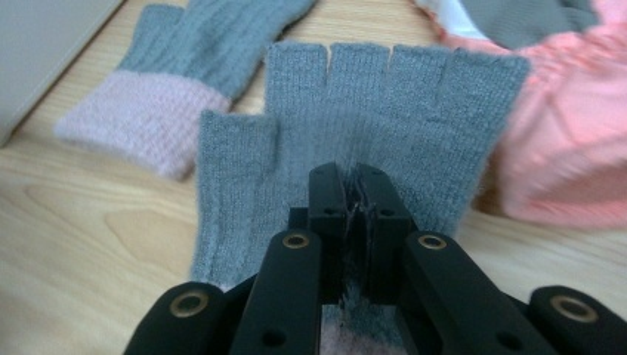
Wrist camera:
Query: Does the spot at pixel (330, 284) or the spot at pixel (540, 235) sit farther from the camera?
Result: The spot at pixel (540, 235)
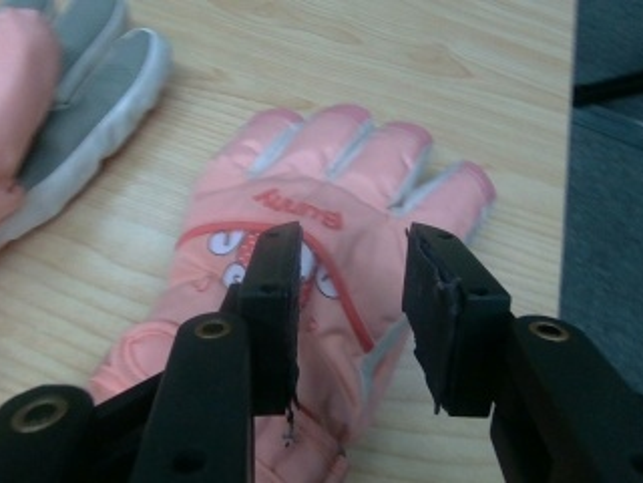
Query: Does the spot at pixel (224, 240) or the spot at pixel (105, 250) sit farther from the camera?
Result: The spot at pixel (105, 250)
